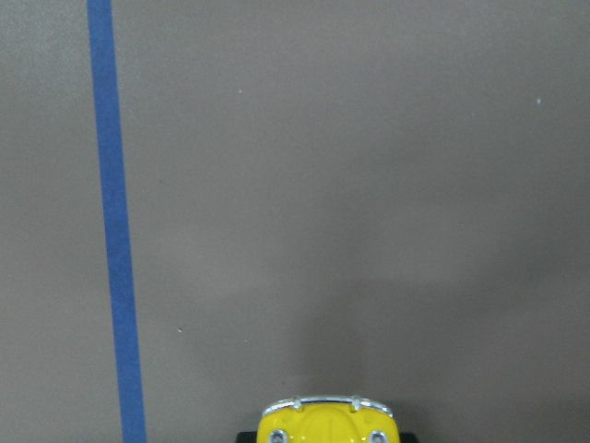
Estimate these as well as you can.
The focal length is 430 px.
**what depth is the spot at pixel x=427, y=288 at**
~0.180 meters

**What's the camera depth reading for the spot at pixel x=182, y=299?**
~0.184 meters

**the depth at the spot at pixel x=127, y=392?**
~0.186 meters

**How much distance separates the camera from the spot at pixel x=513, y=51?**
~0.175 meters

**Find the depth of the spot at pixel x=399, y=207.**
~0.179 meters

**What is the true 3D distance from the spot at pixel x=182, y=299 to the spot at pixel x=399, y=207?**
~0.101 meters

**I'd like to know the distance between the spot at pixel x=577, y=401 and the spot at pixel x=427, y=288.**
~0.079 meters

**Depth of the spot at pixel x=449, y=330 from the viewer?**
~0.180 meters

